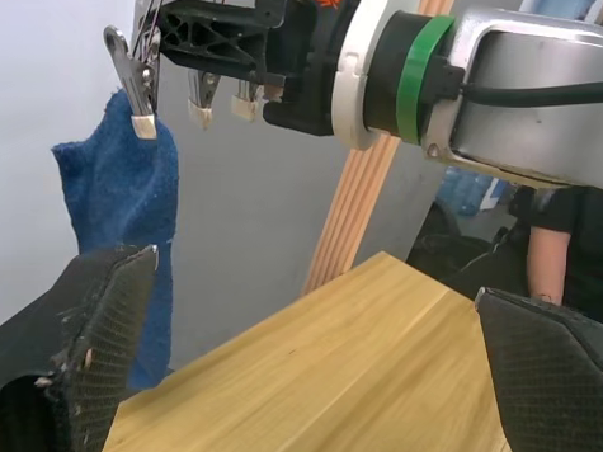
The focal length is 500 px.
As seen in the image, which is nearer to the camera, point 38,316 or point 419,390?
point 38,316

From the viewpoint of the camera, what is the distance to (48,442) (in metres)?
0.062

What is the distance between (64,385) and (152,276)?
1.73 inches

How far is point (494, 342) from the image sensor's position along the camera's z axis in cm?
10.3

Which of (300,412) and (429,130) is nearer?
(429,130)

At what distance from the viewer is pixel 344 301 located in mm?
547

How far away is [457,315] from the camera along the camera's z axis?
549mm

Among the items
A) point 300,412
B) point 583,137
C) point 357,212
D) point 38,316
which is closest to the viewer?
point 38,316

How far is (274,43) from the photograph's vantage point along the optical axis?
191 millimetres

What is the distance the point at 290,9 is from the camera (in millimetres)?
189

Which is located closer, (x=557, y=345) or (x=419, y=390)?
(x=557, y=345)

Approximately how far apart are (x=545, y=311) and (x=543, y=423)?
0.019m

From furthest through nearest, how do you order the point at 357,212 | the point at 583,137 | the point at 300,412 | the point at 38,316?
the point at 357,212
the point at 300,412
the point at 583,137
the point at 38,316

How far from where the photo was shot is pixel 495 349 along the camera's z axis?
0.335 feet

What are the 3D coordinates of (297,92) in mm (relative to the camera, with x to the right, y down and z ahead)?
(-2, -52, 199)

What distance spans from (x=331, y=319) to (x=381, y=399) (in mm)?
113

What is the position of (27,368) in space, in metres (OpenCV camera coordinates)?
(-0.034, 0.017, 0.058)

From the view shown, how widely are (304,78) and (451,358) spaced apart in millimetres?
367

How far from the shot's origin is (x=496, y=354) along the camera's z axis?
101 millimetres

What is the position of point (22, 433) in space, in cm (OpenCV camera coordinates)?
(-3.6, 2.6, 6.0)

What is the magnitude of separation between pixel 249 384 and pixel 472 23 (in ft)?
1.104

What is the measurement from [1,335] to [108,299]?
0.015 m

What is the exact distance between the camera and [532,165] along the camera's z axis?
191 millimetres
